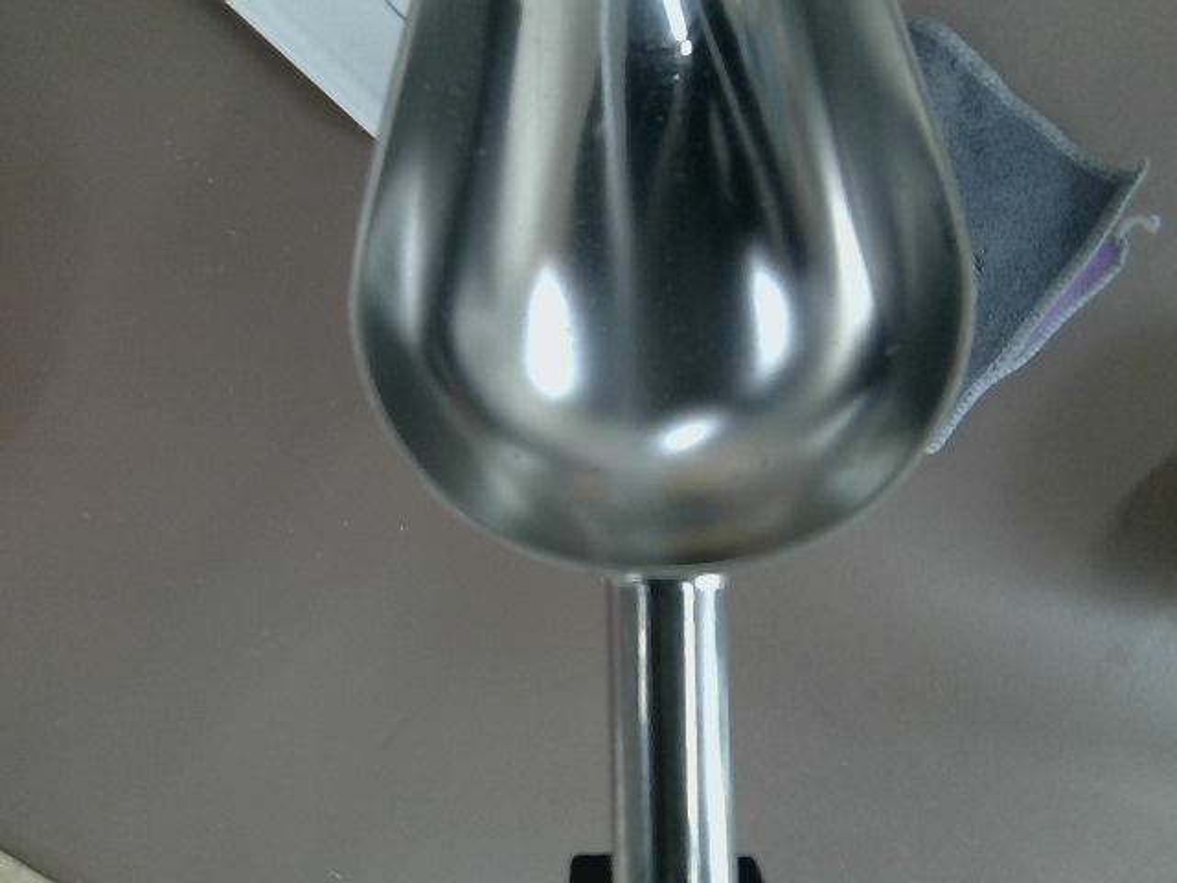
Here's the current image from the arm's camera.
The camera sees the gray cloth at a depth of 32.6 cm.
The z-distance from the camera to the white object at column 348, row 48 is 29.8 cm.
